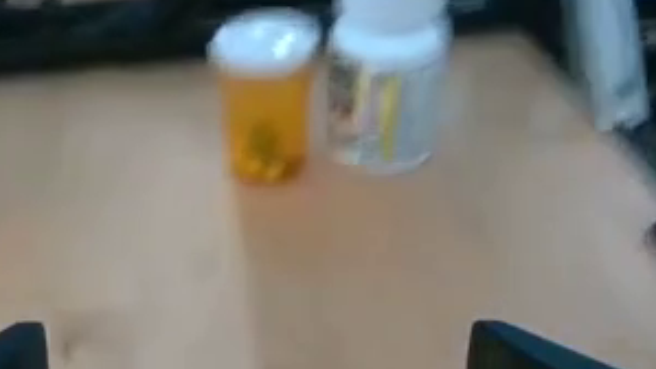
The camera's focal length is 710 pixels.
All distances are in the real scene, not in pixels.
Work out how far the spot at (x=235, y=95) is from the spot at (x=457, y=198).
Just about 10.9 cm.
Work out how far the spot at (x=301, y=266) is from the spot at (x=349, y=27).
Just about 10.3 cm.
Work out how far the spot at (x=314, y=143) is from the spot at (x=637, y=321).
Just about 16.3 cm.
As seen in the photo, which lies farther from the camera: the spot at (x=235, y=95) or the spot at (x=314, y=143)?
The more distant is the spot at (x=314, y=143).
Would you say the spot at (x=637, y=321) lies more than 20 cm from where the camera is? (yes/no)
yes
From this vantage point, how far off is the spot at (x=349, y=27)?
Roughly 31.1 cm from the viewpoint.
Could you estimate how far the spot at (x=630, y=40) is from the camera?
I'd estimate 39.2 cm.
